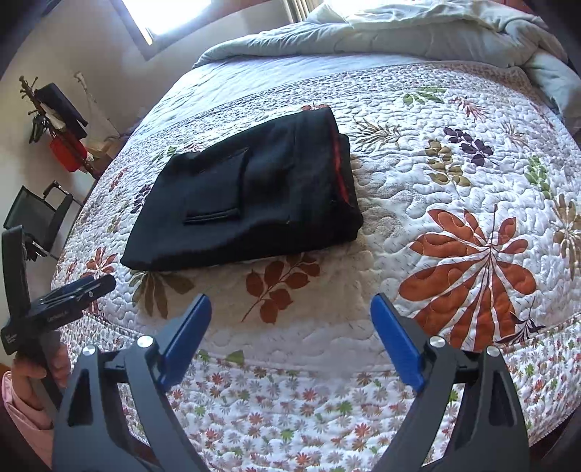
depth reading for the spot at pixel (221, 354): 203 mm
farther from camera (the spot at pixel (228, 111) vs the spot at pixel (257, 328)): the spot at pixel (228, 111)
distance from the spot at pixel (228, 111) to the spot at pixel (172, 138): 189 mm
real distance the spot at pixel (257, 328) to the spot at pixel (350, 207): 144 mm
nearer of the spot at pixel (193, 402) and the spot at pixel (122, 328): the spot at pixel (193, 402)
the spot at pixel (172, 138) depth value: 547 mm
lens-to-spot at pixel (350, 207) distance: 183 mm
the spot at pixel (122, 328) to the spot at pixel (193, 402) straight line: 178 mm
